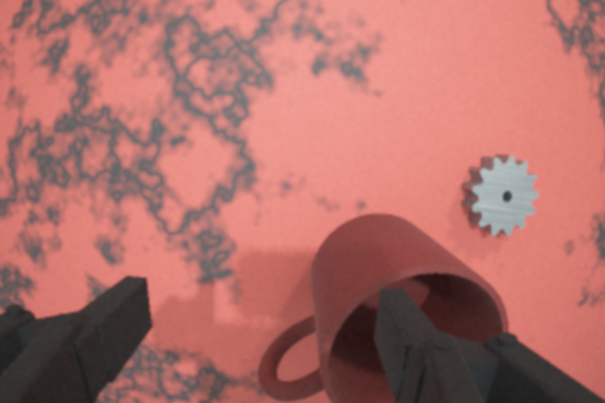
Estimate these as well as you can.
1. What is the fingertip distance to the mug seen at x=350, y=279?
Approx. 2.0 inches
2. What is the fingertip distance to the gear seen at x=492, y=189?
Approx. 6.3 inches
